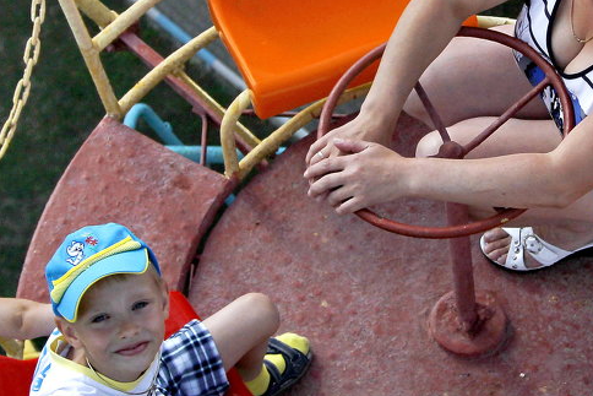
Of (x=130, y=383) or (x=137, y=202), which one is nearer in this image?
(x=130, y=383)

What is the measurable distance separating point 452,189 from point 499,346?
2.92 feet

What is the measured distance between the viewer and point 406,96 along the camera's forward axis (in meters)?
3.23

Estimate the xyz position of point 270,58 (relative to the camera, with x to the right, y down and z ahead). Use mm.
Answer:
(-79, -418, 3971)

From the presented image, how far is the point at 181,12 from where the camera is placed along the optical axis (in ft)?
22.8

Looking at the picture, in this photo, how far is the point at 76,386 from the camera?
2.98 metres

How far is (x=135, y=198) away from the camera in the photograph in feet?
13.1

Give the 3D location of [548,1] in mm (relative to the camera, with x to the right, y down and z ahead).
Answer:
(602, -468, 3117)

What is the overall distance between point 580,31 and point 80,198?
1.65 m

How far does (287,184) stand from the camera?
403 cm

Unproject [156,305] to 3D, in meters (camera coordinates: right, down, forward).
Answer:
(-0.31, 0.24, 3.00)

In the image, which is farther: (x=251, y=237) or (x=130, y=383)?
(x=251, y=237)

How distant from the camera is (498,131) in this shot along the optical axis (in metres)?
3.37

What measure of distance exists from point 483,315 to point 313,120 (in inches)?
45.3

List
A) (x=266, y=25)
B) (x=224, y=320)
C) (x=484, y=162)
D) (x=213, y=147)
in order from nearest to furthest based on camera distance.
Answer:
(x=484, y=162)
(x=224, y=320)
(x=266, y=25)
(x=213, y=147)

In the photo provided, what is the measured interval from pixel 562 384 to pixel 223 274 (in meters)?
1.03

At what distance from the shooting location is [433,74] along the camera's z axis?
3512mm

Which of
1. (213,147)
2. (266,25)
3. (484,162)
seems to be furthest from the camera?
(213,147)

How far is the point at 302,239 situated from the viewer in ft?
12.9

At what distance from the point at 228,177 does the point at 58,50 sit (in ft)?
10.1

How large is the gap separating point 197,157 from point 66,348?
96.9 inches

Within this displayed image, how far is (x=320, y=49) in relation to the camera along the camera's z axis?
4.01 m

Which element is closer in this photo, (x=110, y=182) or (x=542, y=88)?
(x=542, y=88)
